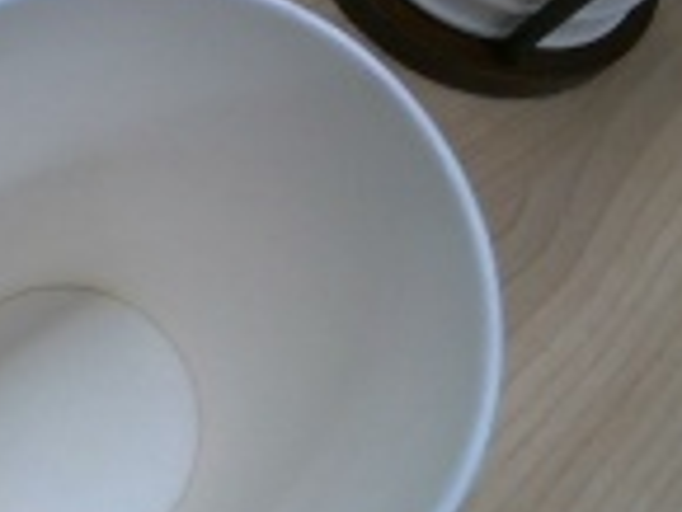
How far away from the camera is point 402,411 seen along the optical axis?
0.491 feet

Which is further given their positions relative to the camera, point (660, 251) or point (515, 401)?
point (660, 251)

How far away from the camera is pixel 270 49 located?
14.8 cm

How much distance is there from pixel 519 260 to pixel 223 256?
0.351ft

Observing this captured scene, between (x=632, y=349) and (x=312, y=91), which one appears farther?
(x=632, y=349)

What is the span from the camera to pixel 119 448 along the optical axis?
0.722 ft

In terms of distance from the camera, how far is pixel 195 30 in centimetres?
14.7

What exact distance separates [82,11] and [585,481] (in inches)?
6.92

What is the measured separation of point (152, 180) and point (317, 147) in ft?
0.13

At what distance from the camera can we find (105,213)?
0.641ft

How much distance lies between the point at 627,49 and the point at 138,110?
18.0cm

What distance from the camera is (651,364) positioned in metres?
0.28

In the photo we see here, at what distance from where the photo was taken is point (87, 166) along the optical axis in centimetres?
17.9

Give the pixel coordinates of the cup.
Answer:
(162, 302)

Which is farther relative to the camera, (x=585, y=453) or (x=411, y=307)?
(x=585, y=453)

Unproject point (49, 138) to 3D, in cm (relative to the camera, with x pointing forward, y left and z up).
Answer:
(16.6, 4.9, 2.0)

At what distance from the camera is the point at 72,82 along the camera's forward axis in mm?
154

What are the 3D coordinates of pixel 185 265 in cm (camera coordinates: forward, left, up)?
(20.5, 3.1, -0.2)
